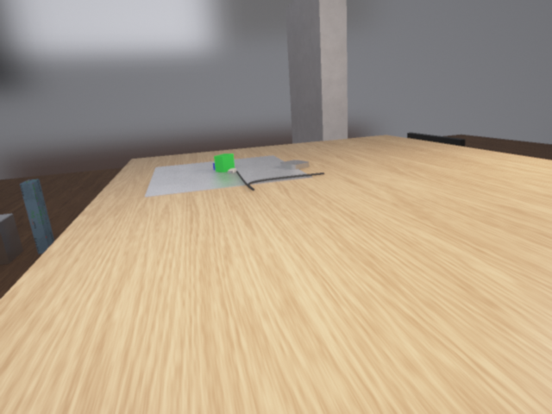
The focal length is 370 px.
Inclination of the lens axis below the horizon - 16°
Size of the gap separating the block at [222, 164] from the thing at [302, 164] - 13.7 cm
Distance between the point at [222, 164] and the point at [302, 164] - 22.9 cm
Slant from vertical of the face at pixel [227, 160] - 1°
